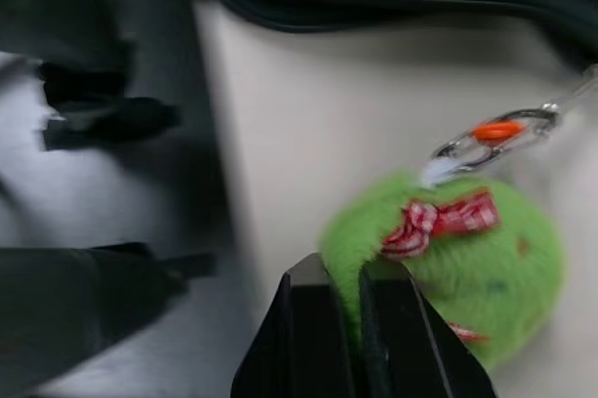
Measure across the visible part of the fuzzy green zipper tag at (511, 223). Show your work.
Physical size ≈ 3.8 cm
Edges: (461, 136), (555, 298)
Size in the image = √((555 - 461)² + (298 - 136)²) = 187 px
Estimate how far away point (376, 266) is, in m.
0.083
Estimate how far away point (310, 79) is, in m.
0.138
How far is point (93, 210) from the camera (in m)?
0.807
